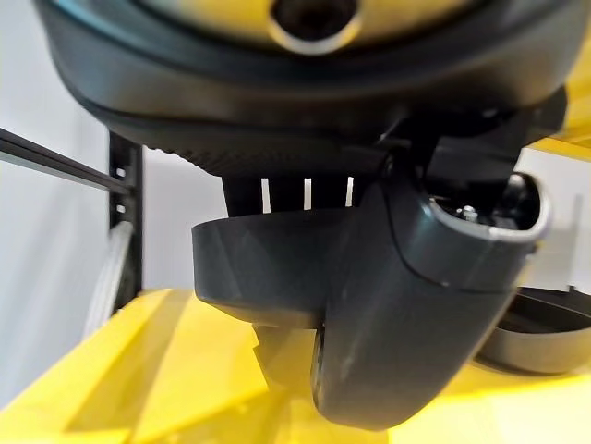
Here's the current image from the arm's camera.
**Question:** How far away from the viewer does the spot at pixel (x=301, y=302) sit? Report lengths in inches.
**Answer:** Maybe 3.6 in.

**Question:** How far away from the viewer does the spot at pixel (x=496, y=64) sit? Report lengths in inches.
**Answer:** Maybe 1.9 in.

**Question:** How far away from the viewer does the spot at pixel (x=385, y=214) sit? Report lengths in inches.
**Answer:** Maybe 2.8 in.

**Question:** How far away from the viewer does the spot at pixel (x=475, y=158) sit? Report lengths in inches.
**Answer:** Maybe 2.5 in.

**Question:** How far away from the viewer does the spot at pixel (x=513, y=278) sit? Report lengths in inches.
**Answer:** Maybe 2.5 in.

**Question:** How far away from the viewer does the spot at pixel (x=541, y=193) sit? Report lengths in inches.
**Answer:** Maybe 2.5 in.

